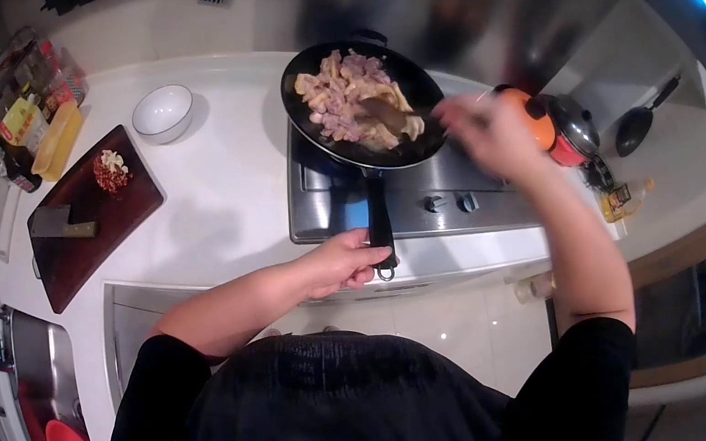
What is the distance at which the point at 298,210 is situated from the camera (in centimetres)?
53.4

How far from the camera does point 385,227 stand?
0.378 metres

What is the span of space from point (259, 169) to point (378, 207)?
29.7 centimetres

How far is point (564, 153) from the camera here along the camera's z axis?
2.953 feet

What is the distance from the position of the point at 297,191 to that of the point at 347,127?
0.159m

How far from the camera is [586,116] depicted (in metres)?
0.693

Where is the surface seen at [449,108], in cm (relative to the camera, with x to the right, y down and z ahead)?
(9.7, -11.2, 25.5)

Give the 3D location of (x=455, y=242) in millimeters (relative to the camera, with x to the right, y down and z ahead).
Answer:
(225, 51, 594)

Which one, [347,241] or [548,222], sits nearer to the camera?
[548,222]

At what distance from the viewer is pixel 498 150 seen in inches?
8.68

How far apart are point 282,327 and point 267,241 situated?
0.850m

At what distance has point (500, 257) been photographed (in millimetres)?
621

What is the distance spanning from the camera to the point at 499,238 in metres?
0.626

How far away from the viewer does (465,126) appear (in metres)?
0.243

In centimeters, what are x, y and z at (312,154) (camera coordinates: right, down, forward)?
(-8.7, -14.2, 59.3)

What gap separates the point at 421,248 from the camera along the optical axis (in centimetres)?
57.1

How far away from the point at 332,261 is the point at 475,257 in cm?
41.9

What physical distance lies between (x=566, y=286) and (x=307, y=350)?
275 mm

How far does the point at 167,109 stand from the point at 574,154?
1.435 metres
